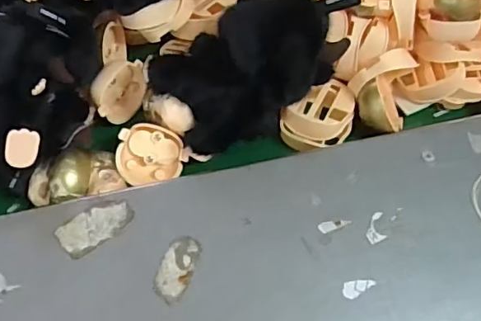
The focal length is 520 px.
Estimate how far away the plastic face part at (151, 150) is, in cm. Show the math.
Edge pixels: (114, 157), (187, 157)
Real size ≈ 5.4 cm
Apparent size = 187 - 114 = 73 px
Depth = focal length · real size / apparent size = 520 · 5.4 / 73 = 38.5 cm
